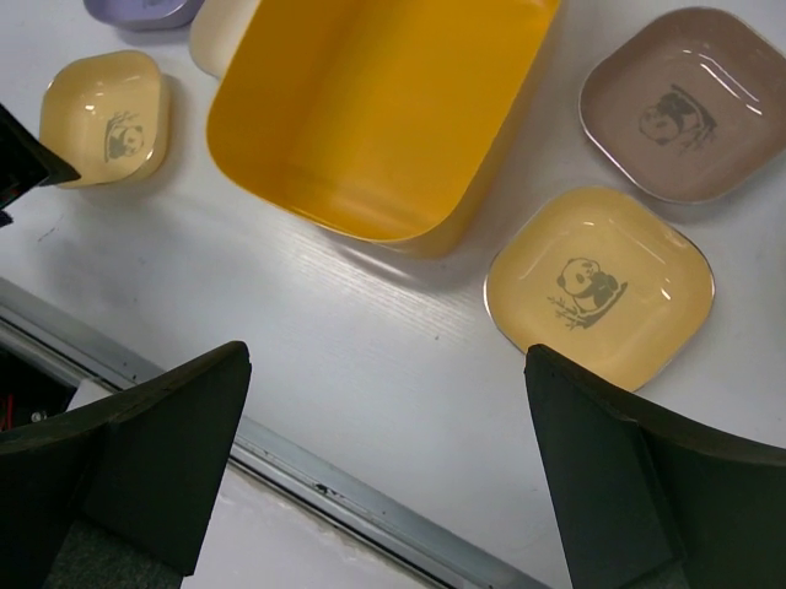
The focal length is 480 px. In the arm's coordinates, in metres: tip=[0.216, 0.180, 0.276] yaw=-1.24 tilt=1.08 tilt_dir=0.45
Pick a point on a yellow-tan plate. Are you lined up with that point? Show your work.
Yellow-tan plate: at (598, 282)
Going straight down, the gripper lands at: (471, 373)
Gap right in the picture ≈ 0.104 m
Gap up in the picture ≈ 0.071 m
Picture right, in the arm's axes = (cos(yaw), sin(yaw)) = (cos(-1.24), sin(-1.24)) = (0.325, -0.946)
Picture up, in the arm's axes = (-sin(yaw), cos(yaw)) = (0.946, 0.325)
Move = gap right × picture right + gap up × picture up = 0.104 × (0.325, -0.946) + 0.071 × (0.946, 0.325) = (0.101, -0.075) m
Goal = tip + move = (0.216, 0.180) + (0.101, -0.075) = (0.317, 0.105) m
Distance to move = √(0.101² + (-0.075)²) = 0.126 m
Lined up (within 0.02 m)? 0.126 ≥ 0.02, so no
